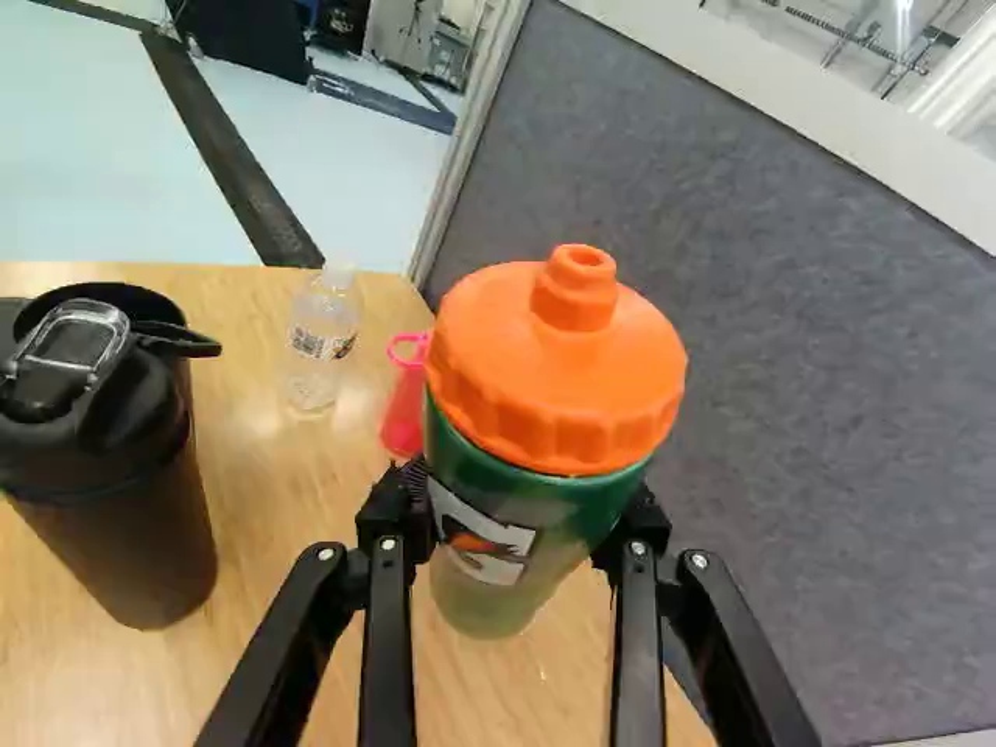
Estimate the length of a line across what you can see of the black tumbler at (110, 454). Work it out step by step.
True size ≈ 22.8 cm
Opposite edges: (110, 284), (110, 612)
Size in pixels = 612 - 284 = 328 px
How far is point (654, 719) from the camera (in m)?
0.079
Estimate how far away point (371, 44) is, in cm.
438.1
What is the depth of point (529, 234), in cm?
51.8
